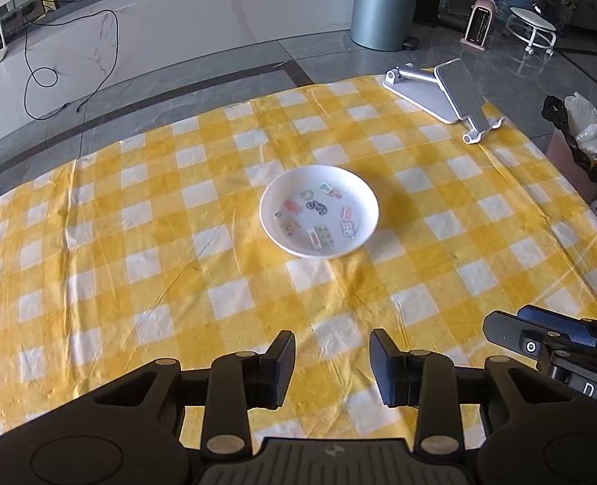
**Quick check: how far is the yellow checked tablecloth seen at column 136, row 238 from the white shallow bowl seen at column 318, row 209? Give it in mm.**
159 millimeters

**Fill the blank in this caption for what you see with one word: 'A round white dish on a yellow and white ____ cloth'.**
checked

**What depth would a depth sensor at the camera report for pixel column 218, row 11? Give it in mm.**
1103 millimeters

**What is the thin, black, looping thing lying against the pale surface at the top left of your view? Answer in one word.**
Cable

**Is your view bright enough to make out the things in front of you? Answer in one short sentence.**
Yes, the scene is brightly lit and easy to make out.

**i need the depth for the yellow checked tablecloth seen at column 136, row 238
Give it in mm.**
294 millimeters

